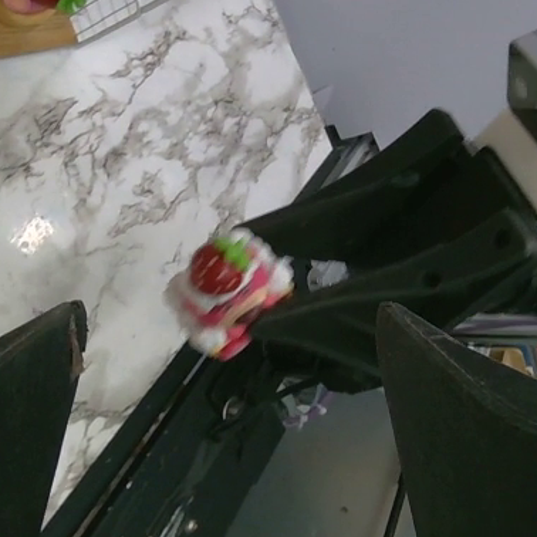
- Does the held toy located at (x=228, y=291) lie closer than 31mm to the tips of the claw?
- No
